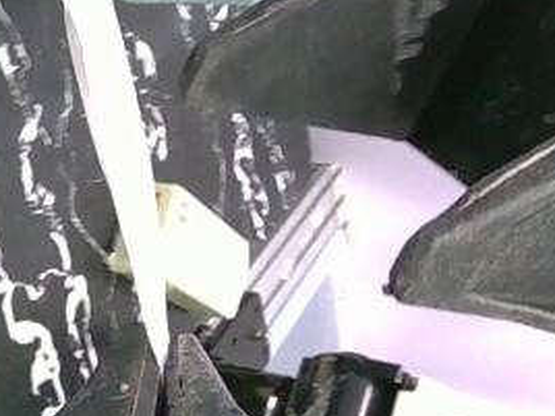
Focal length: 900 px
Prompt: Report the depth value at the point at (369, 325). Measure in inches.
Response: Roughly 36 inches.

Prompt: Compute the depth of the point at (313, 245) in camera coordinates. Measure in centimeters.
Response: Roughly 81 centimeters.

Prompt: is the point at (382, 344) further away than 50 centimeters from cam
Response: Yep.

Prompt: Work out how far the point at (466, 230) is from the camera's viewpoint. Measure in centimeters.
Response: Roughly 14 centimeters.

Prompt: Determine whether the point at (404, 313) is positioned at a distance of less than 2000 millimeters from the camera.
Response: Yep.

